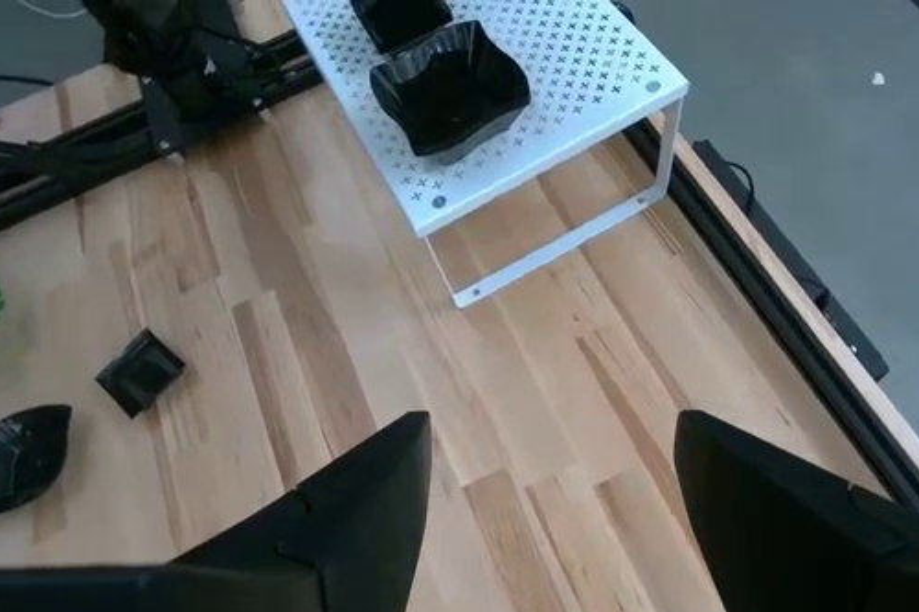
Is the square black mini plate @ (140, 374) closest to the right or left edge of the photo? left
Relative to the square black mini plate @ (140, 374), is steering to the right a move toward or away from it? away from
